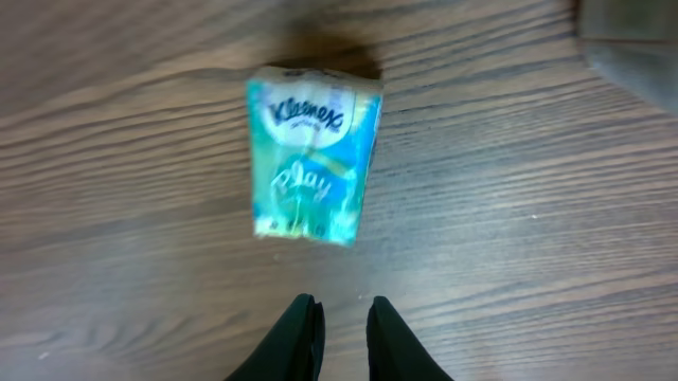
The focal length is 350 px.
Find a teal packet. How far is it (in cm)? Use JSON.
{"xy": [314, 107], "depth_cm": 12.9}
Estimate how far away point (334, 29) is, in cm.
13.7
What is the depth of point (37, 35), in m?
0.153
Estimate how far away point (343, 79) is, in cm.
13.0
